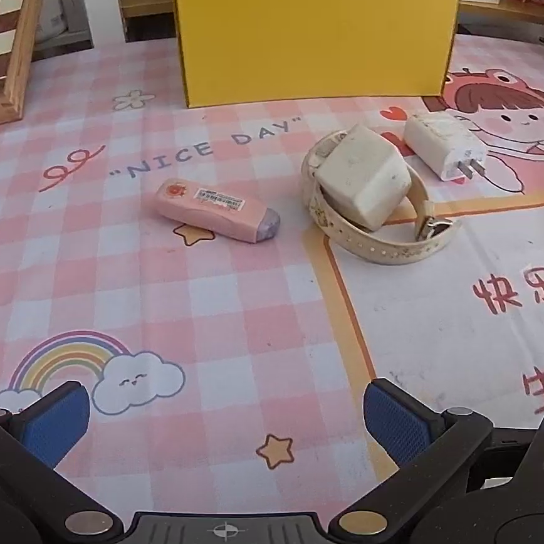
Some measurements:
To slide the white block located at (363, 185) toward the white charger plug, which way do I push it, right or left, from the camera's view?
right
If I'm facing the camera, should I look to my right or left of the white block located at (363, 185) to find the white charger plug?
left
